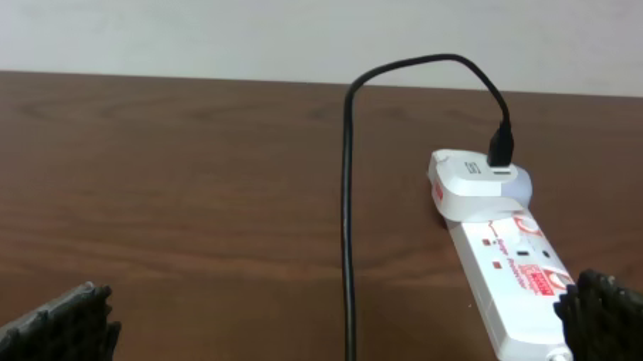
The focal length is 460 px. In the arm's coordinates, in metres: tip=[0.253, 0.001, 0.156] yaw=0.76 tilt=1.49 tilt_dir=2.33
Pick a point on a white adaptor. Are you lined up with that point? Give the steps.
White adaptor: pixel (517, 275)
Where the gripper would land if lowered vertically: below the picture
Gap right in the picture ≈ 0.130 m
Gap up in the picture ≈ 0.158 m
Picture right, in the arm's axes = (cos(yaw), sin(yaw)) = (cos(0.76), sin(0.76)) = (0.725, 0.689)
Picture up, in the arm's axes = (-sin(yaw), cos(yaw)) = (-0.689, 0.725)
Move = gap right × picture right + gap up × picture up = 0.130 × (0.725, 0.689) + 0.158 × (-0.689, 0.725) = (-0.015, 0.204) m
Goal = tip + move = (0.253, 0.001) + (-0.015, 0.204) = (0.238, 0.205) m
Length of the move = √((-0.015)² + 0.204²) = 0.205 m
Lined up (within 0.02 m)? 0.205 ≥ 0.02, so no
